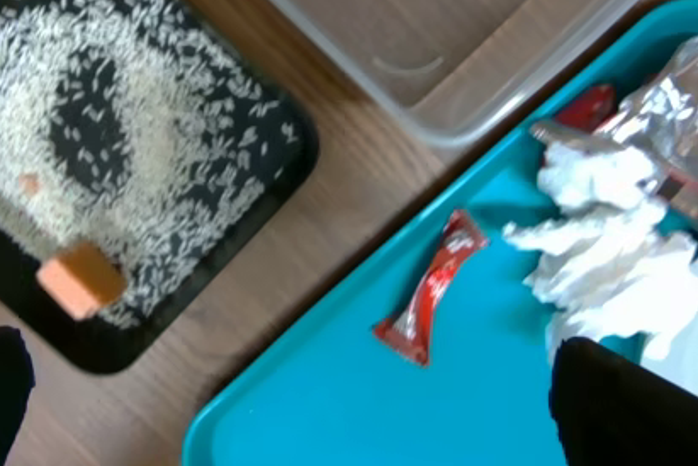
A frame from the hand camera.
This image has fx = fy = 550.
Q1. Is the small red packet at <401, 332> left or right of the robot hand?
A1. right

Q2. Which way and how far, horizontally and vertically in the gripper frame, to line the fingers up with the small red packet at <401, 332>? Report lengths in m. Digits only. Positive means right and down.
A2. [0.061, 0.144]

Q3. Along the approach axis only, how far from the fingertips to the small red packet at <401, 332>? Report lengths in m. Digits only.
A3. 0.160

